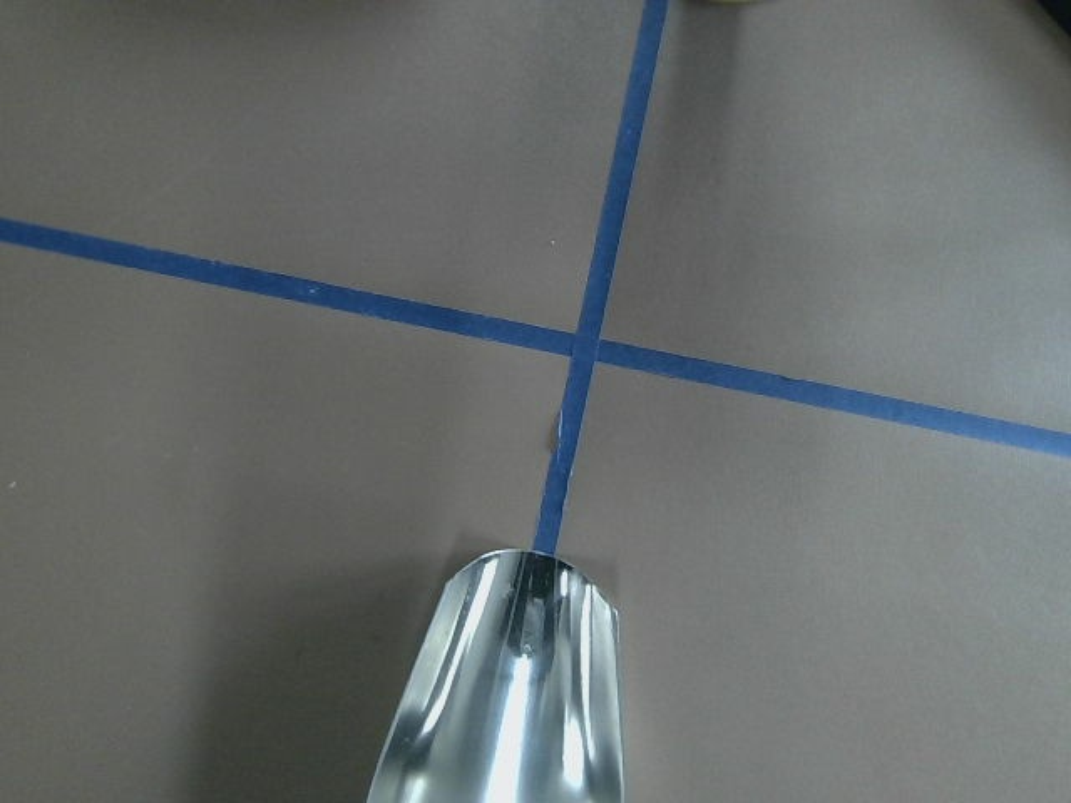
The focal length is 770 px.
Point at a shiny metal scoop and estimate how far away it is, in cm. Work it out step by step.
Location: (507, 718)
Edges: (410, 676), (618, 676)
Apparent size = 618 - 410 = 208 px
Actual size ≈ 8.5 cm
Distance = focal length * actual size / apparent size = 770 * 8.5 / 208 = 31.5 cm
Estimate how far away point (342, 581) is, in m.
0.328
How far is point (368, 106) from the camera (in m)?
0.331
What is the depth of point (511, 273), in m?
0.332
